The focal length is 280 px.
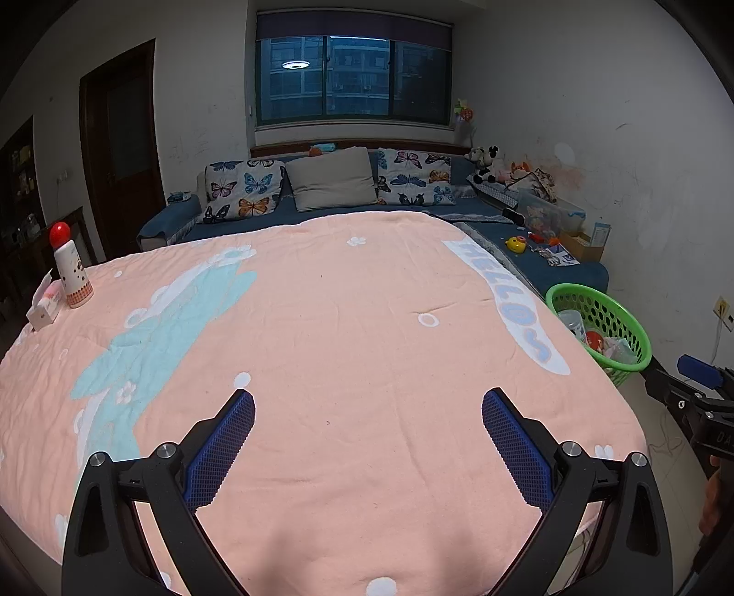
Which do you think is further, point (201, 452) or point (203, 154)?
point (203, 154)

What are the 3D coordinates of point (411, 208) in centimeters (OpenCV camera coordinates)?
(31.1, -69.4, 180.2)

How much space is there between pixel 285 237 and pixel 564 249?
5.007 ft

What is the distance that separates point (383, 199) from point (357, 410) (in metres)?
1.873

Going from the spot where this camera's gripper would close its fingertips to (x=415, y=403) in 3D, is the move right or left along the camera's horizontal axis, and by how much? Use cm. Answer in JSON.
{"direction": "right", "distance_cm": 4.7}

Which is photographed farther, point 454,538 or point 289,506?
point 289,506

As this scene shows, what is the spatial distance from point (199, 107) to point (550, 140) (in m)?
2.543

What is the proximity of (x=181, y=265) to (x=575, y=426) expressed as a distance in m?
0.681

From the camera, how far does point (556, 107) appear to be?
121.2cm

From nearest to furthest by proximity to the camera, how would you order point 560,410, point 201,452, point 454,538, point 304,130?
point 201,452 → point 454,538 → point 560,410 → point 304,130

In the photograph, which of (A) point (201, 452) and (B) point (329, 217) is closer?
(A) point (201, 452)

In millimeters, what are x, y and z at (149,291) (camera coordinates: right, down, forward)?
(-399, -37, 411)

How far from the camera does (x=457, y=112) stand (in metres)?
1.947

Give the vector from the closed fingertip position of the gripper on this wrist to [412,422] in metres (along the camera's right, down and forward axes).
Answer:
(0.042, 0.064, 0.106)

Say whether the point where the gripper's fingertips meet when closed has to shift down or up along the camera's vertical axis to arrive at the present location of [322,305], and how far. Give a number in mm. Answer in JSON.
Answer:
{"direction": "up", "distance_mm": 42}

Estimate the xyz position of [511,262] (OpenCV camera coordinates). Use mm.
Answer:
(694, -235, 1207)

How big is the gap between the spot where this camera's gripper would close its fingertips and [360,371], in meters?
0.158

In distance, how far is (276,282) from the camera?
423mm

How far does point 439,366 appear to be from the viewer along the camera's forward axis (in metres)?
0.292

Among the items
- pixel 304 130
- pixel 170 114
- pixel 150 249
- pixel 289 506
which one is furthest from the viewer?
pixel 304 130

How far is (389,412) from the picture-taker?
0.245 meters

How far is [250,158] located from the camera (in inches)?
72.52

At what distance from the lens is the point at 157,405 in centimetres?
23.2

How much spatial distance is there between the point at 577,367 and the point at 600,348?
273mm

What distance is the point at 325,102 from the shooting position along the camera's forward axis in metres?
2.195

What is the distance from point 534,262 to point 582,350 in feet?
3.588

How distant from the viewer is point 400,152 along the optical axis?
6.132ft
